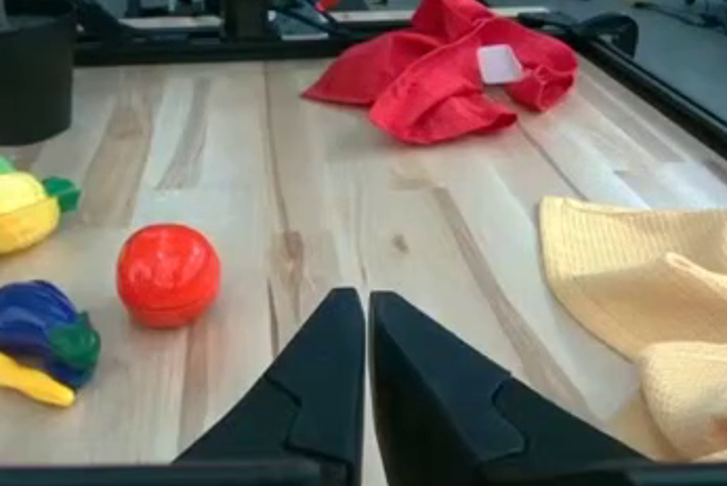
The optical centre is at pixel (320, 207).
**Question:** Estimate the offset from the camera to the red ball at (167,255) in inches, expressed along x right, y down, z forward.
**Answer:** (-2.9, 1.1, 13.9)

